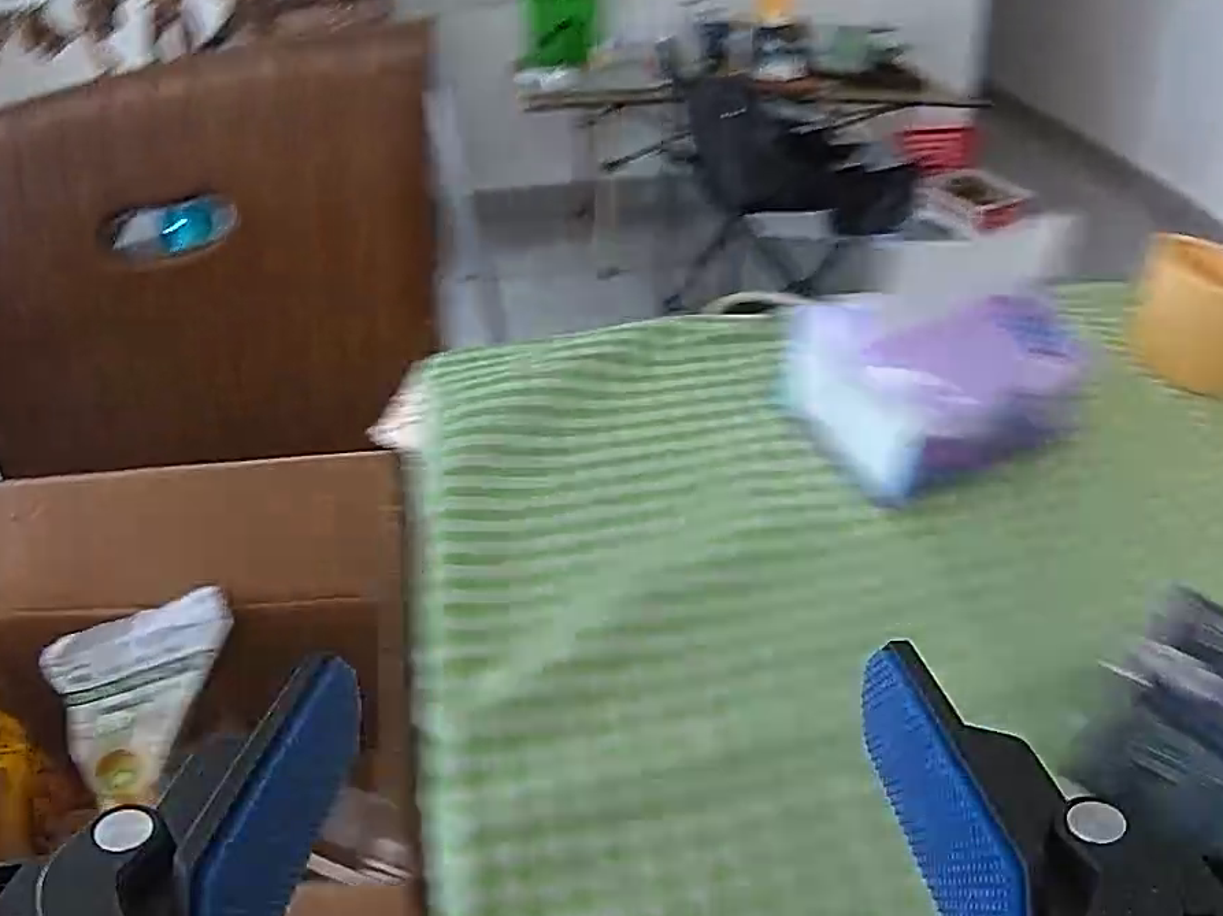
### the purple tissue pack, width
3.1 in

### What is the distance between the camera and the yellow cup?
17.2 in

